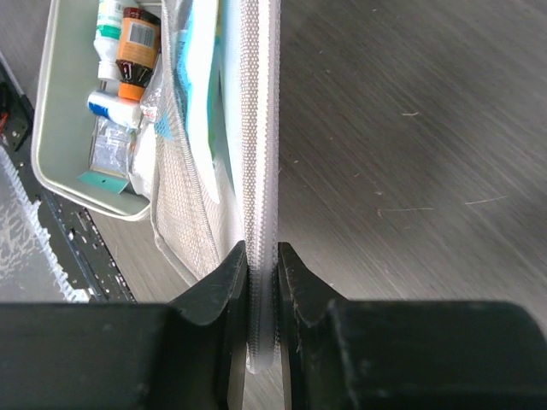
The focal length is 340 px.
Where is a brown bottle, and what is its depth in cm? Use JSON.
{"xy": [139, 38], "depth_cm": 36.6}
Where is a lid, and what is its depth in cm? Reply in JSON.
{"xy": [130, 91], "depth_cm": 38.9}
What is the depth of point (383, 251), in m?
0.299
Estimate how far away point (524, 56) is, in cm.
24.9
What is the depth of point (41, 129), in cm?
40.2
